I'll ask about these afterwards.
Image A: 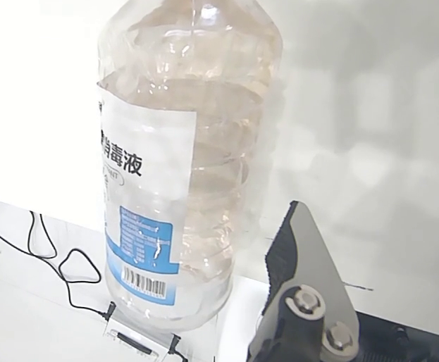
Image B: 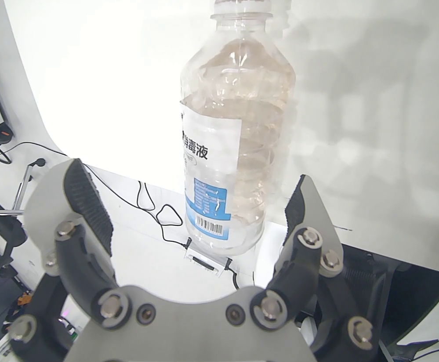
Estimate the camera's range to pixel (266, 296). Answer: 0.065 m
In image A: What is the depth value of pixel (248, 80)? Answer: 0.113 m
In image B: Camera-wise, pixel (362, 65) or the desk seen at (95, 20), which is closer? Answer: Pixel (362, 65)
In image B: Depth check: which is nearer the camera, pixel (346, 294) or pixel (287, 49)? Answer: Pixel (346, 294)
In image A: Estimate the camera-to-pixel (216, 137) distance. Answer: 0.114 m
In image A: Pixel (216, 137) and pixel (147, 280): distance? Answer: 0.063 m
